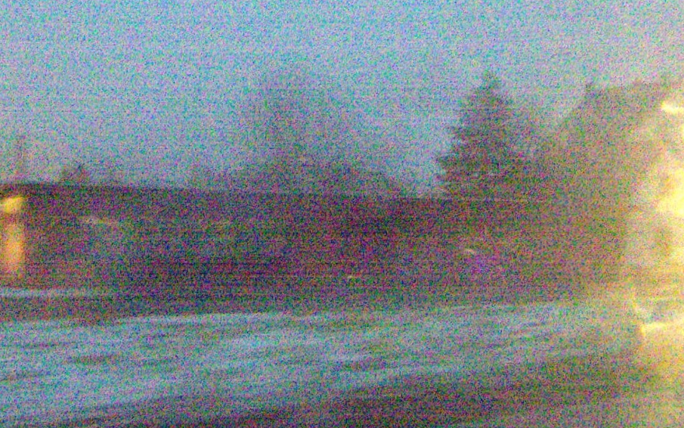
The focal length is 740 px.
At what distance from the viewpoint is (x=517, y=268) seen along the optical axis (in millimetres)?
43912

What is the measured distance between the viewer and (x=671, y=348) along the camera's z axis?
10.6 metres

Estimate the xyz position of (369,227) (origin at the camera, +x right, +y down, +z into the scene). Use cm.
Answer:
(136, 72, 4119)

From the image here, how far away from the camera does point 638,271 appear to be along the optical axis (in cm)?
4829

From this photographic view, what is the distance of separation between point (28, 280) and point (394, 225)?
1995 centimetres

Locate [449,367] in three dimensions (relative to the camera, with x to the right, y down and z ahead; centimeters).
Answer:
(116, 165, 854)

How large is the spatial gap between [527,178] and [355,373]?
48458mm

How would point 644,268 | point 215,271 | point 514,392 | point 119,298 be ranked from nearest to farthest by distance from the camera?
point 514,392
point 119,298
point 215,271
point 644,268

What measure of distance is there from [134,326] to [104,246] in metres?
25.7

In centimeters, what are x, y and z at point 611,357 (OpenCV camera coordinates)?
(323, 170, 977)

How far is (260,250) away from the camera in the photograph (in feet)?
140

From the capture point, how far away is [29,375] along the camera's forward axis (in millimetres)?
7754

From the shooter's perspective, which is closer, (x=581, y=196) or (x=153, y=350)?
(x=153, y=350)

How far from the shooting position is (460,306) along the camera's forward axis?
19447 millimetres

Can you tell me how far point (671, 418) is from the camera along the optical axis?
23.8 feet

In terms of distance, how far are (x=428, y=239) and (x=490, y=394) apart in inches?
1288

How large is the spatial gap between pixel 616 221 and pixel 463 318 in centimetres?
3391

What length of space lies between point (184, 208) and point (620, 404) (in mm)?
26871

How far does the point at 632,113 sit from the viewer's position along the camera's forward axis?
208 feet

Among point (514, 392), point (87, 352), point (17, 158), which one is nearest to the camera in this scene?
point (514, 392)

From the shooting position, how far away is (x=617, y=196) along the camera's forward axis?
4811 centimetres

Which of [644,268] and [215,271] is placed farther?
[644,268]

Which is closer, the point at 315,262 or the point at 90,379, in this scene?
the point at 90,379
